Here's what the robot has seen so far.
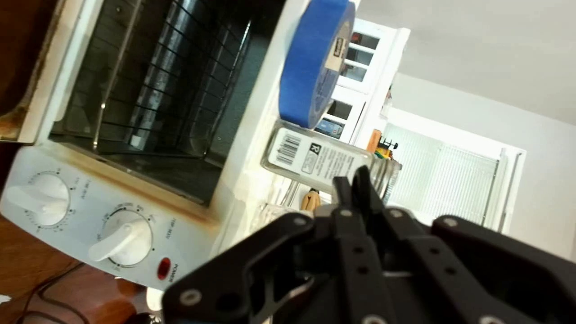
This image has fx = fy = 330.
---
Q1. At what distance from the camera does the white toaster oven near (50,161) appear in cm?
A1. roughly 26 cm

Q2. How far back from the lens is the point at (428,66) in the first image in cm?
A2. roughly 228 cm

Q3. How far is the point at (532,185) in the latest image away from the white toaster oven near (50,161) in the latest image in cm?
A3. roughly 260 cm

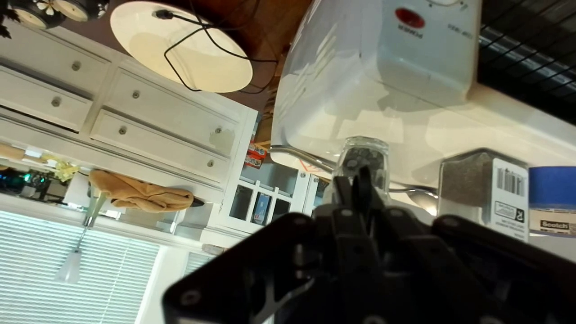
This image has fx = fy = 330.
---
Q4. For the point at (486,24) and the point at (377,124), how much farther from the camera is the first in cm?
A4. roughly 11 cm

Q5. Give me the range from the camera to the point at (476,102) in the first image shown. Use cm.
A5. roughly 233 cm

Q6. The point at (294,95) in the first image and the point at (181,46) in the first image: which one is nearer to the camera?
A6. the point at (294,95) in the first image

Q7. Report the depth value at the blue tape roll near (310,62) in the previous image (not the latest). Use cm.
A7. roughly 23 cm

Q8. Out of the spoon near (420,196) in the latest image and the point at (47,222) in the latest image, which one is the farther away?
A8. the point at (47,222) in the latest image

